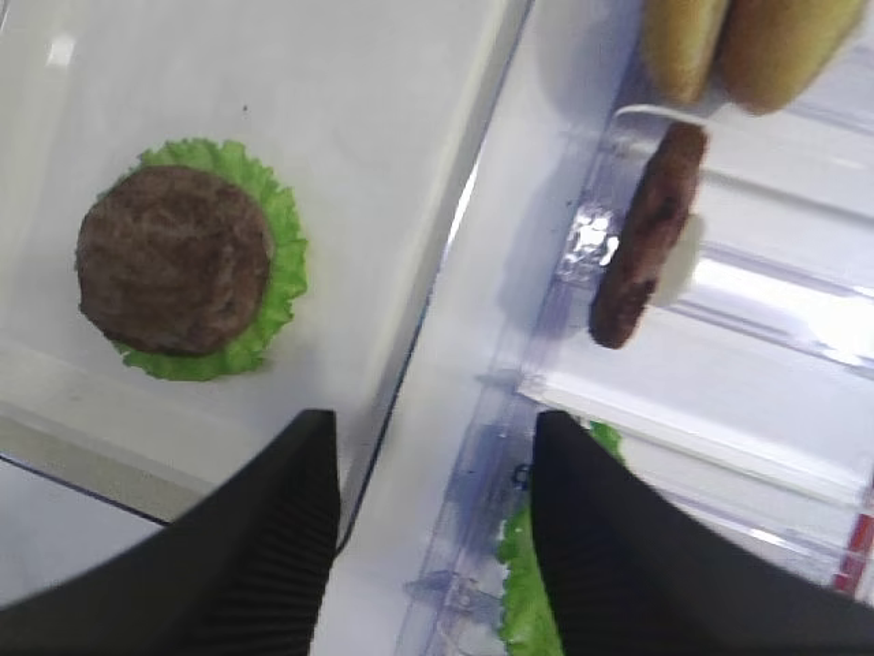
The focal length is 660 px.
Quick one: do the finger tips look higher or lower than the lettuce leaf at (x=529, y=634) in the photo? higher
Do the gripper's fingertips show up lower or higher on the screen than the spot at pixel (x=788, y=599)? higher
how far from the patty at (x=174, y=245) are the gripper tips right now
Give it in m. 0.229 m
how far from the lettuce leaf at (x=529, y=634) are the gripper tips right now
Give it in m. 0.203 m
